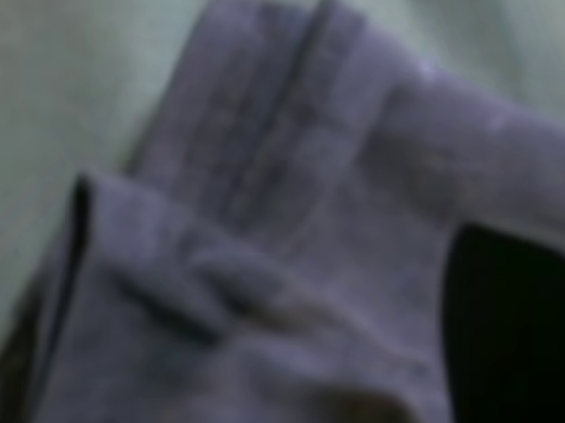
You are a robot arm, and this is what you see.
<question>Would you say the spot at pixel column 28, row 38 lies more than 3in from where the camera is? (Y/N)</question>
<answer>Y</answer>
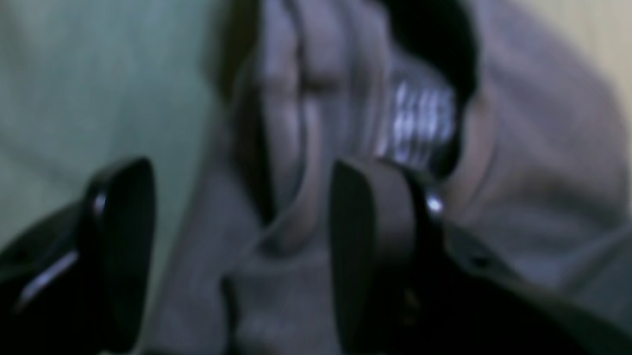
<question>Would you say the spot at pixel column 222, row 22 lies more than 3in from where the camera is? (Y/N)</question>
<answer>Y</answer>
